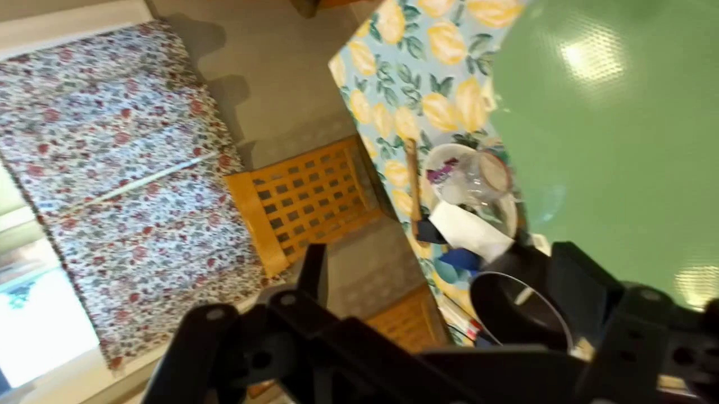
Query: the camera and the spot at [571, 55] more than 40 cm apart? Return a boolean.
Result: false
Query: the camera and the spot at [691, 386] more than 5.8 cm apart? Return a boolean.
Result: true
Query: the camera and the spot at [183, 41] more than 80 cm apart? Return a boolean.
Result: true
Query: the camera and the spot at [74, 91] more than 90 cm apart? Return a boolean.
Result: true
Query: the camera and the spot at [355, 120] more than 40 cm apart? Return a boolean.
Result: true
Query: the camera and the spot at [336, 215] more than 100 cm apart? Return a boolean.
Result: true
